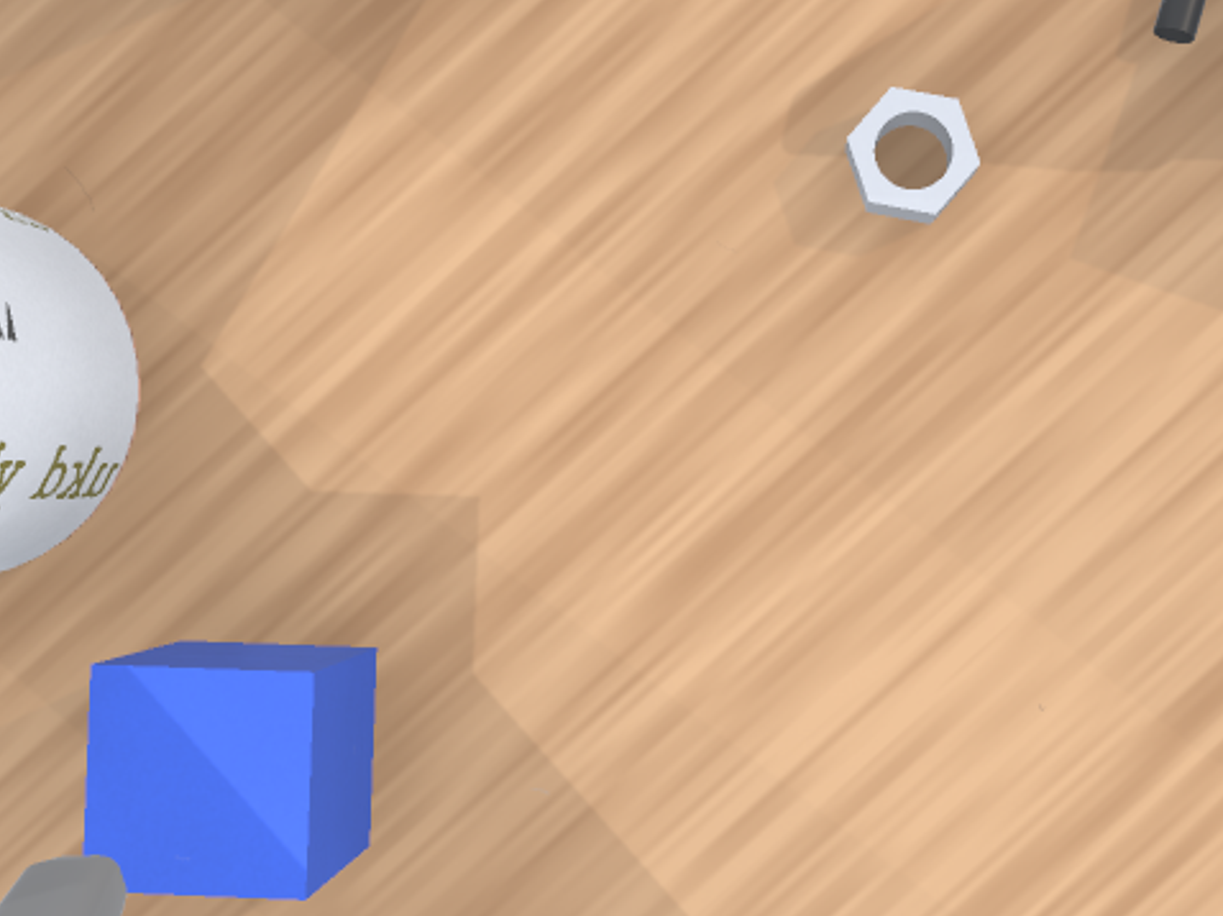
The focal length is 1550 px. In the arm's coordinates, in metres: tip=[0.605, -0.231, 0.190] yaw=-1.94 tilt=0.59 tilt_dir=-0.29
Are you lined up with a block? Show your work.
Block: pixel (231, 766)
Where the gripper would land: (763, 688)
Gap right in the picture: about -0.066 m
Gap up in the picture: about -0.005 m
Picture right, in the arm's axes = (cos(yaw), sin(yaw)) = (cos(-1.94), sin(-1.94)) = (-0.361, -0.933)
Picture up, in the arm's axes = (-sin(yaw), cos(yaw)) = (0.933, -0.361)
Move = gap right * picture right + gap up * picture up = -0.066 * (-0.361, -0.933) + (-0.005) * (0.933, -0.361) = (0.019, 0.063) m
Target = tip + move = (0.605, -0.231) + (0.019, 0.063) = (0.624, -0.168) m
Length of the move = sqrt(0.019^2 + 0.063^2) = 0.066 m
Lined up (within 0.02 m)? 0.066 >= 0.02, so no
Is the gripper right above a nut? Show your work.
Nut: pixel (922, 116)
Where the gripper would land: (763, 688)
Gap right in the picture: about 0.024 m
Gap up in the picture: about 0.078 m
Picture right, in the arm's axes = (cos(yaw), sin(yaw)) = (cos(-1.94), sin(-1.94)) = (-0.361, -0.933)
Picture up, in the arm's axes = (-sin(yaw), cos(yaw)) = (0.933, -0.361)
Move = gap right * picture right + gap up * picture up = 0.024 * (-0.361, -0.933) + 0.078 * (0.933, -0.361) = (0.064, -0.051) m
Target = tip + move = (0.605, -0.231) + (0.064, -0.051) = (0.669, -0.282) m
Length of the move = sqrt(0.064^2 + (-0.051)^2) = 0.082 m
Lined up (within 0.02 m)? 0.082 >= 0.02, so no
